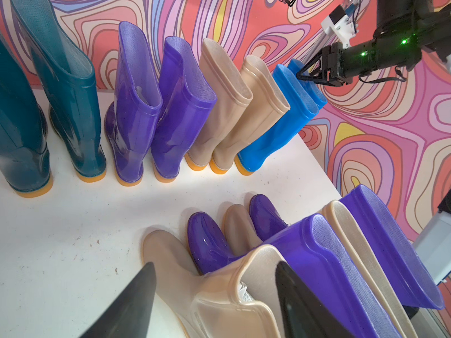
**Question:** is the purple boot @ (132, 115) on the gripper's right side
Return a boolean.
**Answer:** false

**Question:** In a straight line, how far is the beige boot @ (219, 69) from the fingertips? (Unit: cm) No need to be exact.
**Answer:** 33 centimetres

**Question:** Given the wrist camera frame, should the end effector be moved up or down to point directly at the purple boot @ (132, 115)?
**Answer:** up

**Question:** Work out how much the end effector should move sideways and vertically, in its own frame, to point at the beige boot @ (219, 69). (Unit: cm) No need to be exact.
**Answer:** 1 centimetre right, 8 centimetres up

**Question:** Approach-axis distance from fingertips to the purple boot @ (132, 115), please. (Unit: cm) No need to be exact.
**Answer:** 20 centimetres

